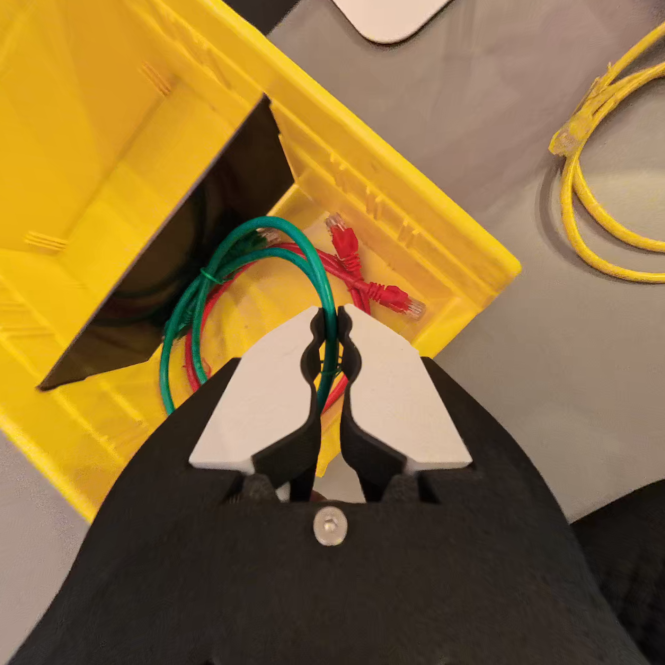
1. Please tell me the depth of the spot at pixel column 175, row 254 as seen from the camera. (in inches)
6.5
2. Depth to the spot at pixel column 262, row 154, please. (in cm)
15.9
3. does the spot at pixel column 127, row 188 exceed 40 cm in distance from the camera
no
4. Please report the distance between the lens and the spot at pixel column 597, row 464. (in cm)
19.5
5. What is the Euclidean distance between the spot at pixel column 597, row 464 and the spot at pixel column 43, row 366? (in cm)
36.6
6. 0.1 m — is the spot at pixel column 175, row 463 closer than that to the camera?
yes
